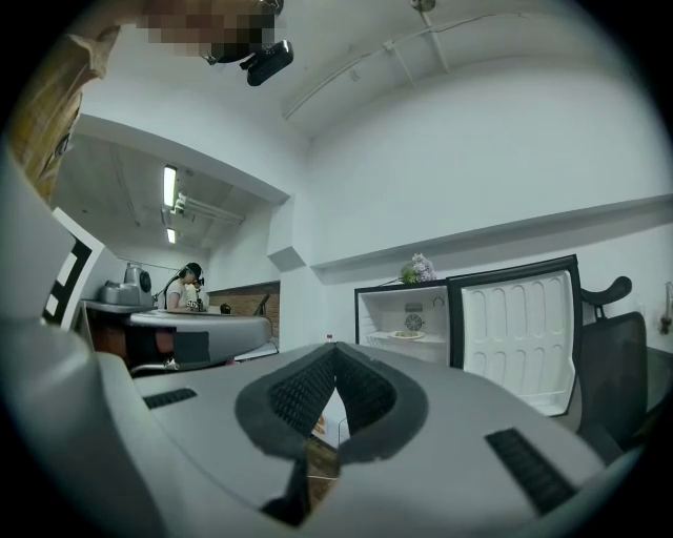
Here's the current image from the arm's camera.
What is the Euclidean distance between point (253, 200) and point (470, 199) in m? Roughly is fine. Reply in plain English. The distance is about 3.1 meters.
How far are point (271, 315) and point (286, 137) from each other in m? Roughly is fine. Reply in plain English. I'd say 2.0 meters.
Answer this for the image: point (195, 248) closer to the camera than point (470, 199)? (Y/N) N
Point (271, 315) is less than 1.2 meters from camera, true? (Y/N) N
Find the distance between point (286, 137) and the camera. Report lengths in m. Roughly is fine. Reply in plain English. It's about 1.4 meters away.
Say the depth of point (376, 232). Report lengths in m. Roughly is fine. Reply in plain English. Close to 0.9 meters.
